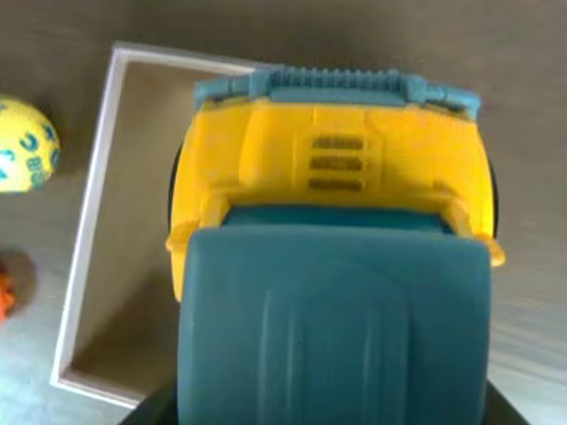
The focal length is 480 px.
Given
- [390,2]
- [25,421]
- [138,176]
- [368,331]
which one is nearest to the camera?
[368,331]

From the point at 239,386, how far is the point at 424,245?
31 mm

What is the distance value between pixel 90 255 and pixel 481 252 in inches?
10.02

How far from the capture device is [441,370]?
0.061 meters

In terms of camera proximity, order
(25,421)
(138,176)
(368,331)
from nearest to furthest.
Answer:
(368,331) < (138,176) < (25,421)

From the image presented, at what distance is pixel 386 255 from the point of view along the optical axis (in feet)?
0.202

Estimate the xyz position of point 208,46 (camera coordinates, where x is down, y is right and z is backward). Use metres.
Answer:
(-0.127, -0.056, -0.368)

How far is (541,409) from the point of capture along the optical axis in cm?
31.3

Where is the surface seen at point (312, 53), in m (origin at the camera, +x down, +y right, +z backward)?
(-0.117, 0.022, -0.353)

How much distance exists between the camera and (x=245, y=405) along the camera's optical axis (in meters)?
0.063

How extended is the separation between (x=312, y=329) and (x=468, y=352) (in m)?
0.021

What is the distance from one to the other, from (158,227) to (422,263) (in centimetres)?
31.7

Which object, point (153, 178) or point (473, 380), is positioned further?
point (153, 178)

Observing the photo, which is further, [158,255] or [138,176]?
[158,255]

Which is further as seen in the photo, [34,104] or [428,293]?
[34,104]

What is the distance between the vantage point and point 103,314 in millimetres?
305

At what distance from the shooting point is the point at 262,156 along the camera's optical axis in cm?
7.8

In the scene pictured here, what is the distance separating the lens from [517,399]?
316 millimetres

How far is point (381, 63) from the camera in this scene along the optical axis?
1.126 ft

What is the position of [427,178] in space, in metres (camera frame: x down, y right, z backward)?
(-0.005, 0.023, -0.075)

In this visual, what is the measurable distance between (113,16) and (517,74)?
12.15 inches

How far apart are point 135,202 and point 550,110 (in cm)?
28.8

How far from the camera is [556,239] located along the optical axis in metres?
0.316
